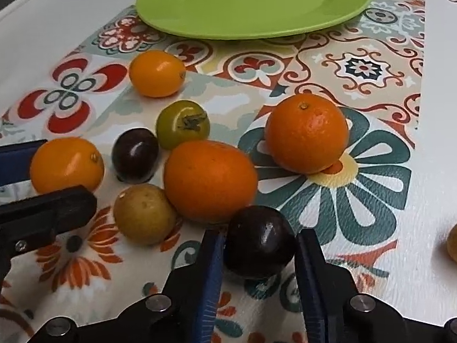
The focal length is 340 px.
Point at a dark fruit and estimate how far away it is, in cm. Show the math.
Position in the image: (259, 241)
Edges: (260, 205), (260, 279)
Apparent span = 279 - 205 = 74 px
True span ≈ 2.7 cm
Distance = focal length × true span / apparent span = 340 × 2.7 / 74 = 12.4 cm
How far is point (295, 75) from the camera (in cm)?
22.0
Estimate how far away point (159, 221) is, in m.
0.133
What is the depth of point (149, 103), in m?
0.210
